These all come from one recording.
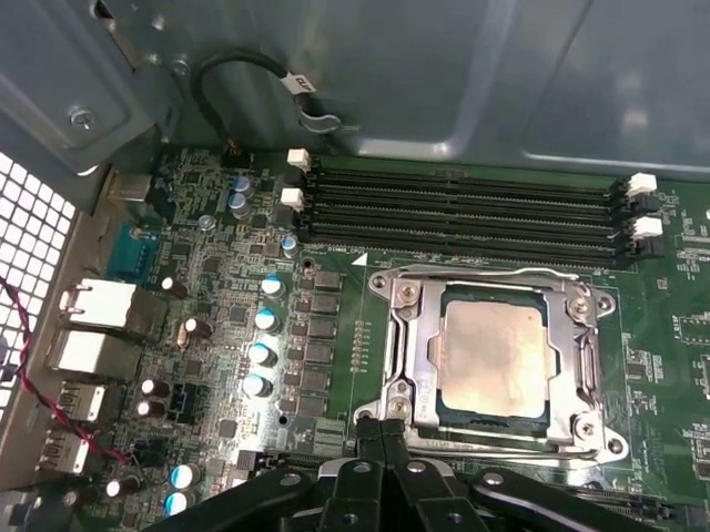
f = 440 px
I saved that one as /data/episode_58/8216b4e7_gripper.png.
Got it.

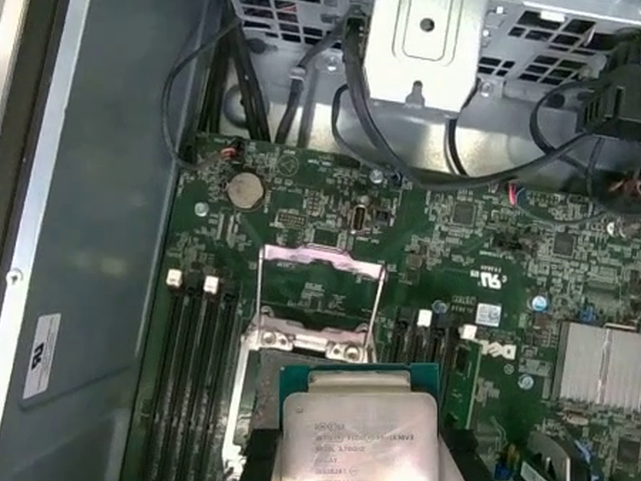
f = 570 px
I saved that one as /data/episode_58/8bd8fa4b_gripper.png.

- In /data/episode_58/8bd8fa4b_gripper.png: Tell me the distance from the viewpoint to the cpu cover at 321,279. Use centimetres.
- ~31.7 centimeters.
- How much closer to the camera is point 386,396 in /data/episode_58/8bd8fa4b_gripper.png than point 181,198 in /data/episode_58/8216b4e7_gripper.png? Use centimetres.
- 5.2 centimeters.
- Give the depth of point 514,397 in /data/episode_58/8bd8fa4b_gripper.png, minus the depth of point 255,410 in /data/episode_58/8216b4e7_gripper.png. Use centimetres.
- 13.5 centimeters.
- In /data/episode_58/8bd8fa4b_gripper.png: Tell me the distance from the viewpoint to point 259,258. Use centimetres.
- ~31.3 centimeters.
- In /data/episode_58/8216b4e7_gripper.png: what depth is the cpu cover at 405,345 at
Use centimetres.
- ~17.6 centimeters.
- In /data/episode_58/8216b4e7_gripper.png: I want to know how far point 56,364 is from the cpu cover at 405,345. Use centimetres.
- ~12.9 centimeters.
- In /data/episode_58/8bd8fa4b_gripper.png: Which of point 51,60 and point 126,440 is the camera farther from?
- Point 126,440.
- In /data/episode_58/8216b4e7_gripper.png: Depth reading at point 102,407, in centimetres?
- ~16.4 centimeters.
